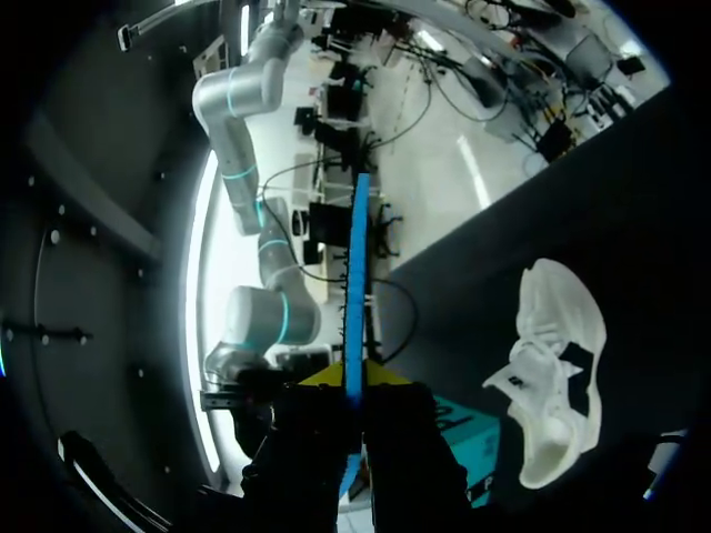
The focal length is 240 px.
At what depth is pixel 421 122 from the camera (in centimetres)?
183.7

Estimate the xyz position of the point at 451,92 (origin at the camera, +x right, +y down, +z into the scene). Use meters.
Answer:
(0.745, -1.432, 1.337)

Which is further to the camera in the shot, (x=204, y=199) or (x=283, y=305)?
(x=204, y=199)

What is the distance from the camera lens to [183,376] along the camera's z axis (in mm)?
1986

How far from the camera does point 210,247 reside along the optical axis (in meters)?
2.879

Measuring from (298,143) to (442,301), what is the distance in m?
3.968

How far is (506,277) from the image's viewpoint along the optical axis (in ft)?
1.095

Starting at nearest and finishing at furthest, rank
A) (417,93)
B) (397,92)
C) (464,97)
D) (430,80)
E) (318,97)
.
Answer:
(464,97) < (430,80) < (417,93) < (397,92) < (318,97)

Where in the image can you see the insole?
(356, 279)

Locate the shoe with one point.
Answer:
(556, 389)

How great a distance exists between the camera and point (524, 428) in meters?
0.181

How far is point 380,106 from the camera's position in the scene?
8.839ft

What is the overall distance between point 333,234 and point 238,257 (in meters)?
1.583

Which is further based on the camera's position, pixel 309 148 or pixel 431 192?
pixel 309 148

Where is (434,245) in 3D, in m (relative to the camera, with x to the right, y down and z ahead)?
(0.189, -0.067, 0.549)

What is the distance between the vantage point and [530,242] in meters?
0.281

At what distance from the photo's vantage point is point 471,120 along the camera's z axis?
121.4 cm

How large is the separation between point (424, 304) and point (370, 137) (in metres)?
3.282

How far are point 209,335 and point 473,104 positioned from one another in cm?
355.5
